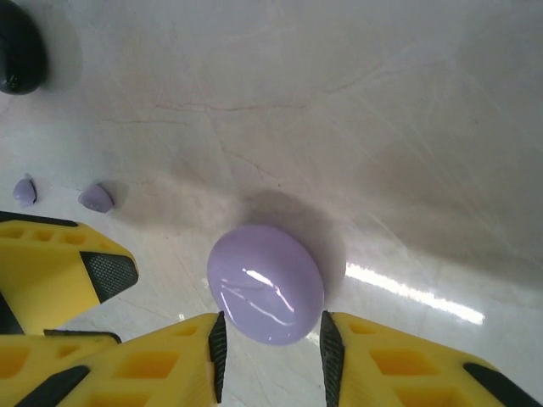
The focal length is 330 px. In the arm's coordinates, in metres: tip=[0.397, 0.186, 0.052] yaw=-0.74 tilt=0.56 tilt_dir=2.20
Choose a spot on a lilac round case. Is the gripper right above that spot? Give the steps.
Lilac round case: pixel (265, 279)
Spot straight below the gripper: (313, 284)
Offset right in the picture ≈ -0.016 m
Offset up in the picture ≈ 0.001 m
Picture right, in the arm's axes = (cos(yaw), sin(yaw)) = (cos(-0.74), sin(-0.74)) = (0.738, -0.674)
Picture up, in the arm's axes = (-sin(yaw), cos(yaw)) = (0.674, 0.738)
Move = offset right · picture right + offset up · picture up = -0.016 · (0.738, -0.674) + 0.001 · (0.674, 0.738) = (-0.011, 0.012) m
Goal = tip + move = (0.397, 0.186) + (-0.011, 0.012) = (0.386, 0.198) m
Distance to move = √((-0.011)² + 0.012²) = 0.016 m
Lined up (within 0.02 m)? 0.016 < 0.02, so yes
